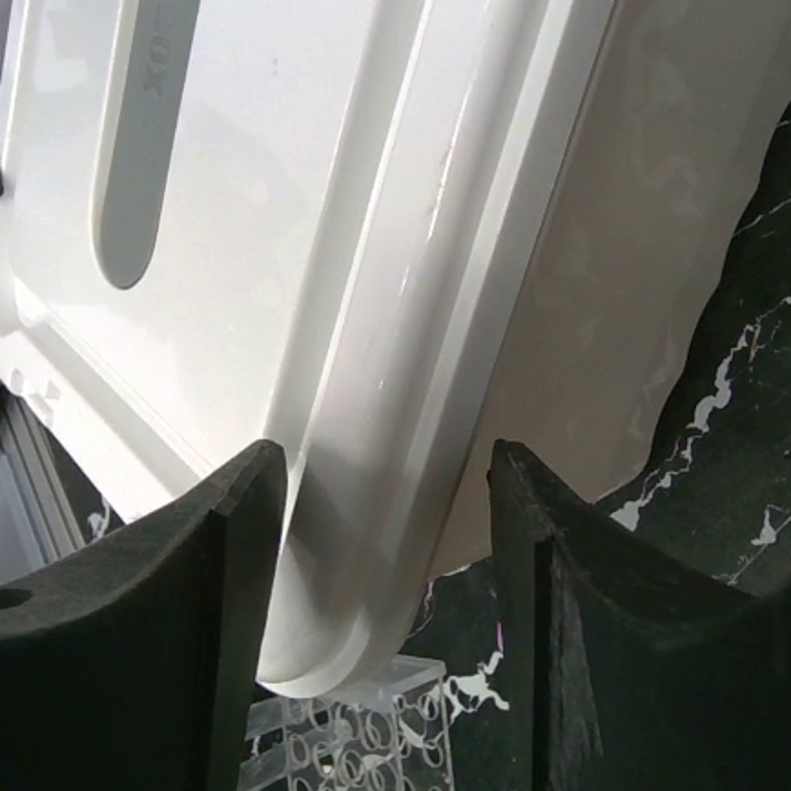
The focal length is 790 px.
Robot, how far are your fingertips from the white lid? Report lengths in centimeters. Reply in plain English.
roughly 4.8 centimeters
